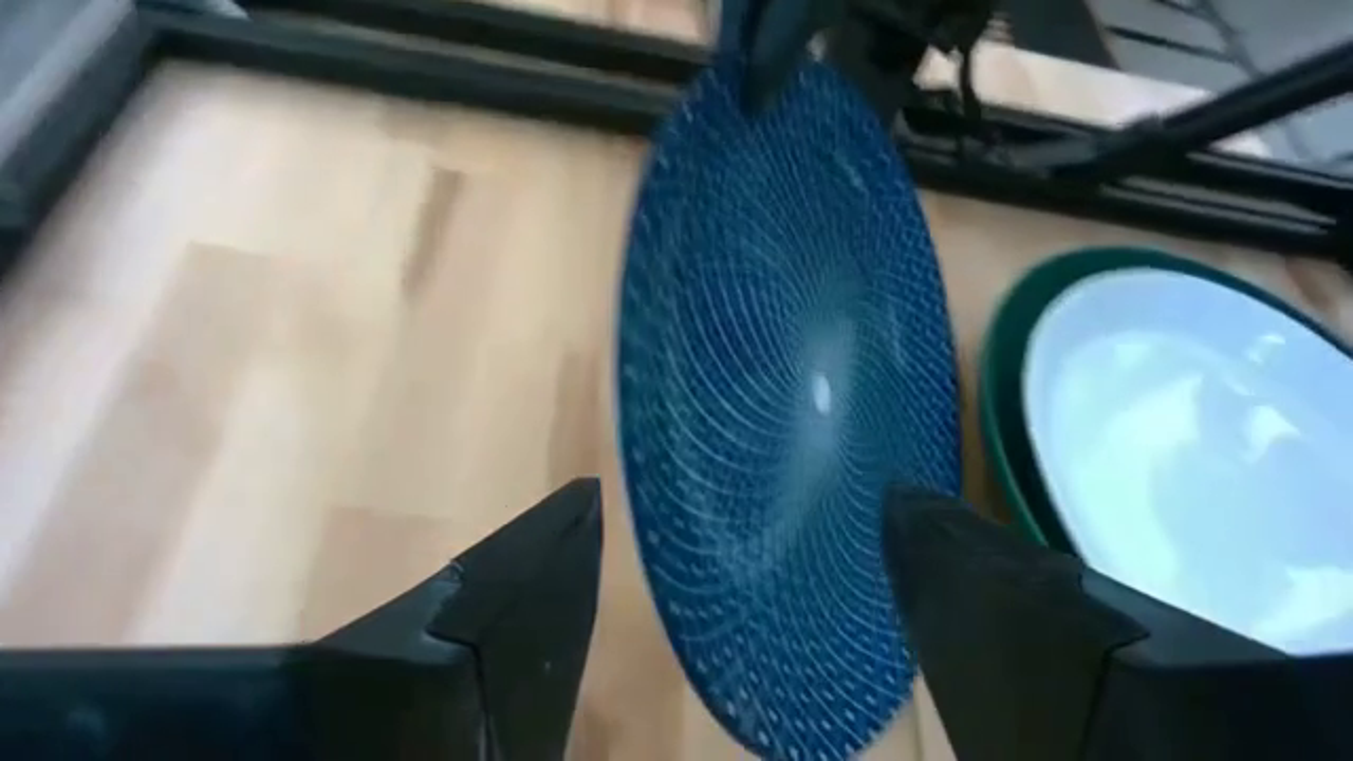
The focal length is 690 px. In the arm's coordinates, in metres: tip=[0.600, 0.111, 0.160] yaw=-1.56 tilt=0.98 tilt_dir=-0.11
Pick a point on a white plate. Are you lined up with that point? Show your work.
White plate: pixel (1191, 390)
Going straight down, the gripper lands at: (681, 614)
Gap right in the picture ≈ 0.274 m
Gap up in the picture ≈ 0.149 m
Picture right, in the arm's axes = (cos(yaw), sin(yaw)) = (cos(-1.56), sin(-1.56)) = (0.011, -1.000)
Picture up, in the arm's axes = (-sin(yaw), cos(yaw)) = (1.000, 0.011)
Move = gap right * picture right + gap up * picture up = 0.274 * (0.011, -1.000) + 0.149 * (1.000, 0.011) = (0.152, -0.272) m
Target = tip + move = (0.600, 0.111) + (0.152, -0.272) = (0.752, -0.161) m
Length of the move = sqrt(0.152^2 + (-0.272)^2) = 0.312 m
Lined up (within 0.02 m)? 0.312 >= 0.02, so no
